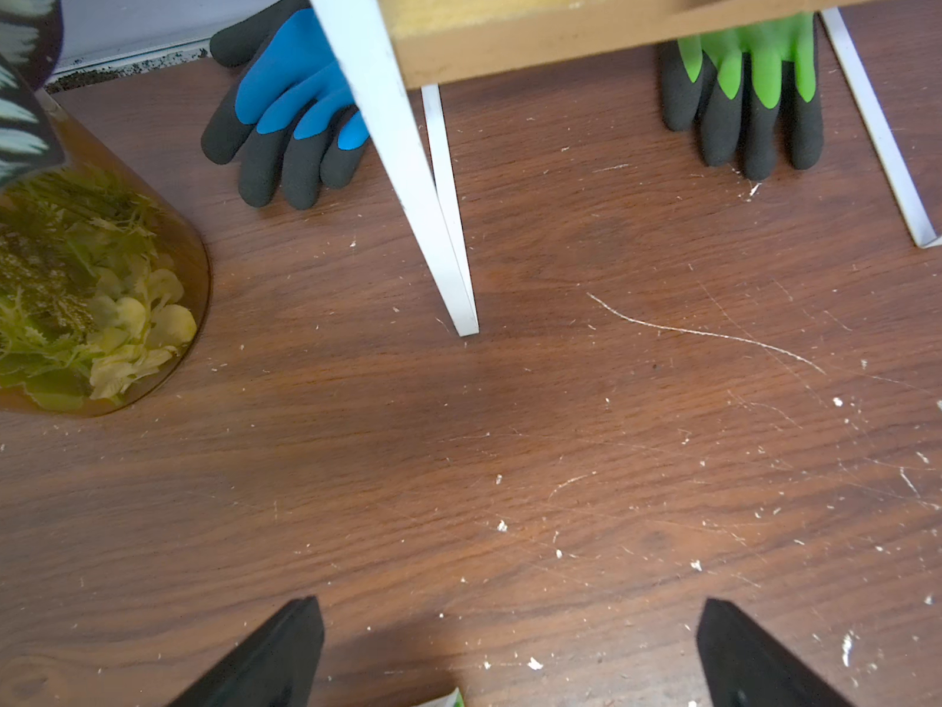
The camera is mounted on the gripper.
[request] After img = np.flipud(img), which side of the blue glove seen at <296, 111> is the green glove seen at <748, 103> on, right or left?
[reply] right
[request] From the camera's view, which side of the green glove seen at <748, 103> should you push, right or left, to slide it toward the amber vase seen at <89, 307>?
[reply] right
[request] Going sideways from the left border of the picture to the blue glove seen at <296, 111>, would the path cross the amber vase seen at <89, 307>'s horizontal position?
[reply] yes
